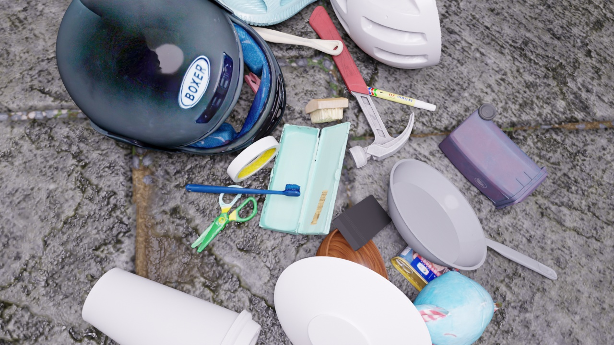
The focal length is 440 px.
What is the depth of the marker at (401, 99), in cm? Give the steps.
Edges: (368, 90), (435, 108)
Actual span across the line of sight ≈ 12.8 cm
Span in pixels = √((435 - 368)² + (108 - 90)²) = 69 px
Distance from the camera = focal length · actual span / span in pixels = 440 · 12.8 / 69 = 81.6 cm
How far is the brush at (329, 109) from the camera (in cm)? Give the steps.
Edges: (304, 109), (348, 106)
Actual span across the line of sight ≈ 7.3 cm
Span in pixels = √((348 - 304)² + (109 - 106)²) = 44 px
Distance from the camera = focal length · actual span / span in pixels = 440 · 7.3 / 44 = 73.0 cm
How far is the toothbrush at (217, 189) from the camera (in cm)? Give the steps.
Edges: (186, 190), (300, 190)
Actual span across the line of sight ≈ 18.0 cm
Span in pixels = 300 - 186 = 114 px
Distance from the camera = focal length · actual span / span in pixels = 440 · 18.0 / 114 = 69.5 cm
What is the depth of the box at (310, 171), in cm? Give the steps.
Edges: (314, 127), (292, 233)
Actual span across the line of sight ≈ 17.5 cm
Span in pixels = √((314 - 292)² + (233 - 127)²) = 108 px
Distance from the camera = focal length · actual span / span in pixels = 440 · 17.5 / 108 = 71.3 cm
